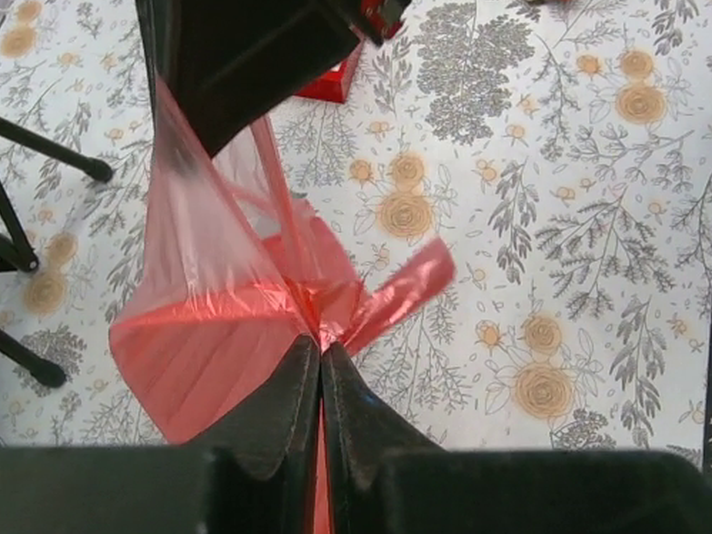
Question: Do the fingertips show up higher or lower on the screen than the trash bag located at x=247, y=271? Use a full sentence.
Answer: The fingertips are lower in the image.

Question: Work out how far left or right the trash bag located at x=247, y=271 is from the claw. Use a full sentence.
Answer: To be in line with the trash bag located at x=247, y=271, the fingertips should slide 2.1 centimetres left.

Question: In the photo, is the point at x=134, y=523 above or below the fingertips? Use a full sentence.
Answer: The point at x=134, y=523 appears below the fingertips in the photo.

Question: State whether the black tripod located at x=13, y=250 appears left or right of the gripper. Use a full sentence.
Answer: To grasp the black tripod located at x=13, y=250, the jaws have to slide left.

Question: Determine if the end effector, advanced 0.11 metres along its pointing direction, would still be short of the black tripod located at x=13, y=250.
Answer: Yes

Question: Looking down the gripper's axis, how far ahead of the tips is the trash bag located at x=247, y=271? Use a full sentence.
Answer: In the pointing direction, the distance still to close between the jaws and the trash bag located at x=247, y=271 is 2.1 centimetres.

